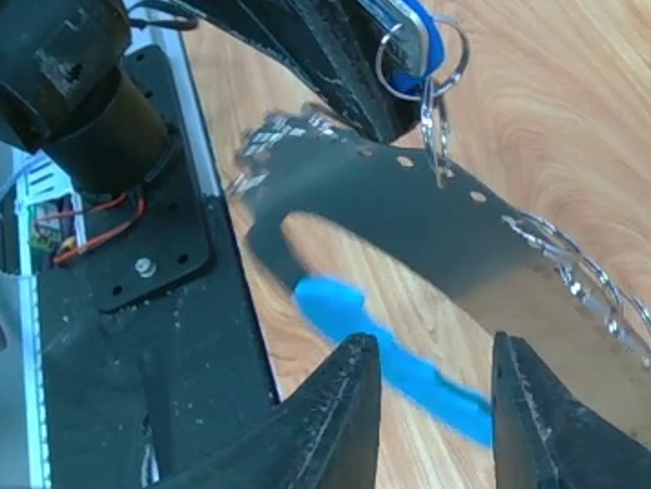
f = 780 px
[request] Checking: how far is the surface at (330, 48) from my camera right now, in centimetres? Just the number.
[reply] 15.3
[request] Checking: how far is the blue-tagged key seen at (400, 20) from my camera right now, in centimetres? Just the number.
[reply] 14.8
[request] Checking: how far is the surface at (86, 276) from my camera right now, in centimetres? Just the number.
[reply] 46.6
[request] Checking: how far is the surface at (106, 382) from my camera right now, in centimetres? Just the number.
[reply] 42.1
